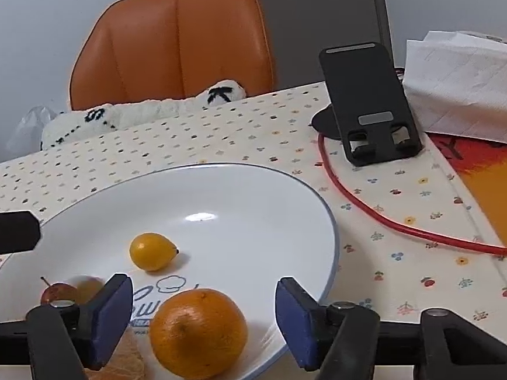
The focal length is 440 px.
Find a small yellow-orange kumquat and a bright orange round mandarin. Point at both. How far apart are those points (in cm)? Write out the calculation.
Small yellow-orange kumquat: at (153, 250), depth ≈ 26.5 cm
Bright orange round mandarin: at (198, 333), depth ≈ 17.4 cm
Difference across the image ≈ 3.5 cm
Depth difference = 26.5 - 17.4 = 9.1 cm
Distance = √(difference across the image² + depth difference²) = √(3.5² + 9.1²) = 9.7 cm
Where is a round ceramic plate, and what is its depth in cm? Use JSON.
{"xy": [247, 204], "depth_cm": 28.0}
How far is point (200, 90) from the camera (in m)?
0.843
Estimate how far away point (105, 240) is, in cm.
30.2
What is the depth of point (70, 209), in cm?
30.6
